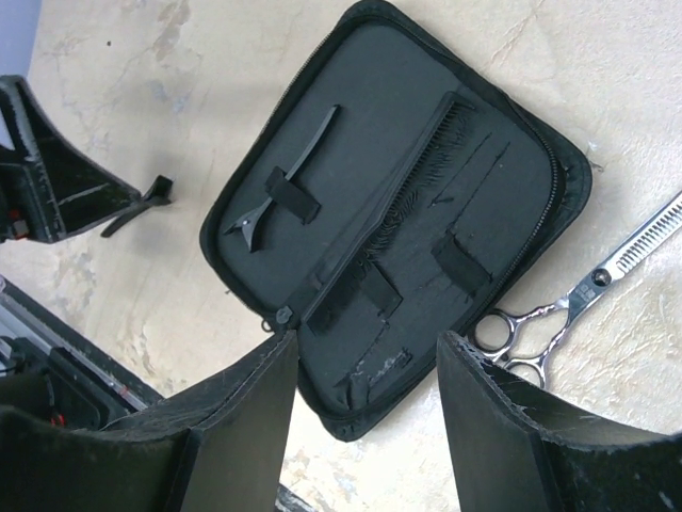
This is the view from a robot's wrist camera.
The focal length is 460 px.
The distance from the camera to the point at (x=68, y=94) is fifty-four centimetres.
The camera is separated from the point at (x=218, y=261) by thirty-four centimetres.
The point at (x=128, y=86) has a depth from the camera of forty-seven centimetres.
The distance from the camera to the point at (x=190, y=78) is forty-two centimetres.
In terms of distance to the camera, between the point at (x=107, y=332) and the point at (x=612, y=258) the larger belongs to the point at (x=107, y=332).
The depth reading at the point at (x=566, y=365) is twenty-two centimetres.
